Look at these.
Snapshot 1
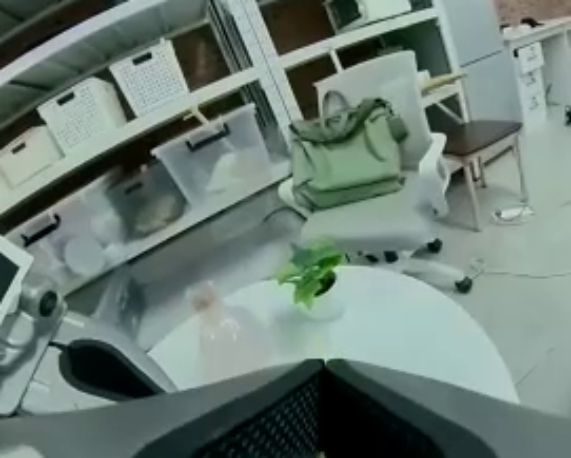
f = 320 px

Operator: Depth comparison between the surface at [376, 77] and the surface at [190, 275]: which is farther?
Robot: surface at [190, 275]
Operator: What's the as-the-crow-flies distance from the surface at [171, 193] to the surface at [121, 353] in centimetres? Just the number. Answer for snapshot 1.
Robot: 114.7
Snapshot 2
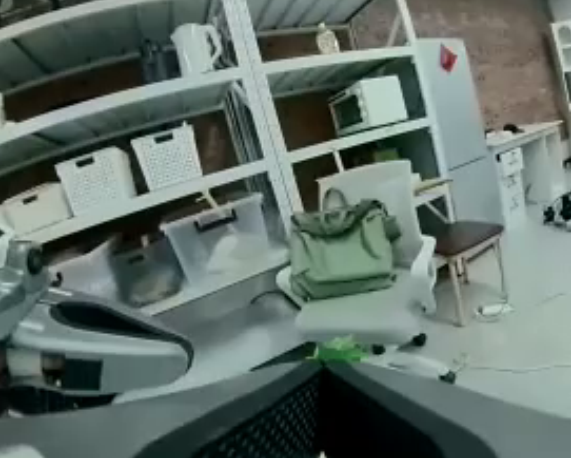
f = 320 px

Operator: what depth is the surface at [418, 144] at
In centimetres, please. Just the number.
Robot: 176.7
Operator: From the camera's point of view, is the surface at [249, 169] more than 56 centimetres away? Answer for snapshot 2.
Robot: Yes.
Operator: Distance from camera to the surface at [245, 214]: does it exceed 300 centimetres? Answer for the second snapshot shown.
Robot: No.
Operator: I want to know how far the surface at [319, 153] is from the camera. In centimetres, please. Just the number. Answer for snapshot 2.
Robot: 147.1
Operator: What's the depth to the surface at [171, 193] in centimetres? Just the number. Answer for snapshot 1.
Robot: 128.2
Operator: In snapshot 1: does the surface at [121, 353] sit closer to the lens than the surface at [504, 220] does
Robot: Yes.
